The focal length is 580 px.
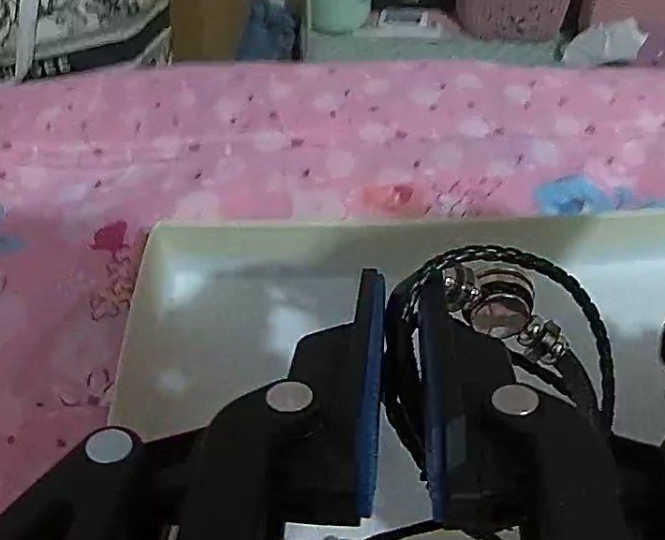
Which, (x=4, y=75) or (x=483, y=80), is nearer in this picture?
(x=483, y=80)

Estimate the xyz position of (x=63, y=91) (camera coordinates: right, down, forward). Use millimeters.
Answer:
(-160, -96, 301)

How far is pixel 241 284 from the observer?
0.227 m

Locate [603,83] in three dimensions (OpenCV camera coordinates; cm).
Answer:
(15.5, -10.3, 29.3)

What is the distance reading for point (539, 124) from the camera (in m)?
0.276

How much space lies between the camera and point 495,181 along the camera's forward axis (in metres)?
0.260

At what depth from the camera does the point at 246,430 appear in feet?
0.247

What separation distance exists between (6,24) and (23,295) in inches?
15.36

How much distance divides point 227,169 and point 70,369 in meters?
0.117

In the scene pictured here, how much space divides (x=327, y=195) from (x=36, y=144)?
0.158 metres

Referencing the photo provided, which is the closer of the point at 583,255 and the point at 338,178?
the point at 583,255

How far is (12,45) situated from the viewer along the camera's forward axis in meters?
0.480

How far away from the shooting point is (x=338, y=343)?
9.5cm

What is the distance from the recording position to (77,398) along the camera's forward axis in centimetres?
20.1

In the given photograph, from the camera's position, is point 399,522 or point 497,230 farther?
point 497,230

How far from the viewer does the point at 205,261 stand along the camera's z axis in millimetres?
225

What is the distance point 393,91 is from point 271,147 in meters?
0.074

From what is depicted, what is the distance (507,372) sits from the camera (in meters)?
0.088

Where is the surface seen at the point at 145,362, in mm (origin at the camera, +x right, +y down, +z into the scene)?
(-66, 35, 196)

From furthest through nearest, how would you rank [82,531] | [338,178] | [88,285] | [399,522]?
1. [338,178]
2. [88,285]
3. [399,522]
4. [82,531]

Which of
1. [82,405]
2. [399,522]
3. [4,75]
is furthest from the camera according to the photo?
[4,75]

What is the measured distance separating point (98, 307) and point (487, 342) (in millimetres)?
176
